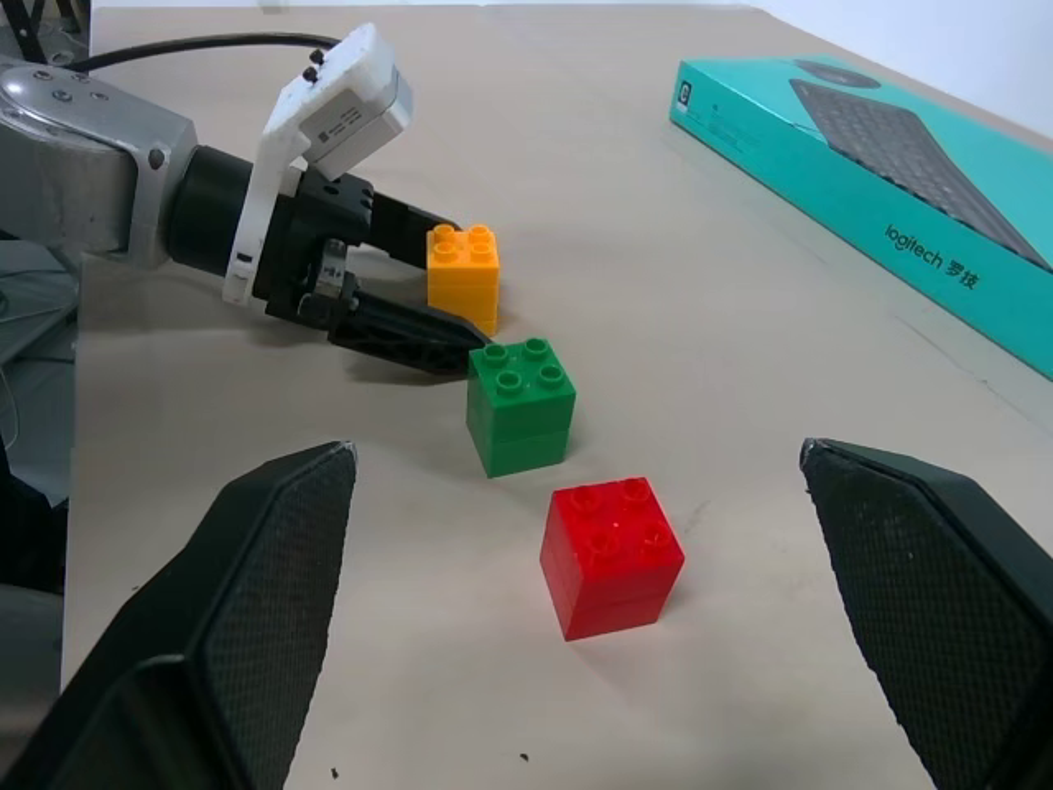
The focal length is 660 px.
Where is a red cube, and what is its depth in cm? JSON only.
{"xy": [612, 552], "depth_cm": 17.4}
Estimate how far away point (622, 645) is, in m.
0.196
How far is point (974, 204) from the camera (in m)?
0.351
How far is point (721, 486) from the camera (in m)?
0.245
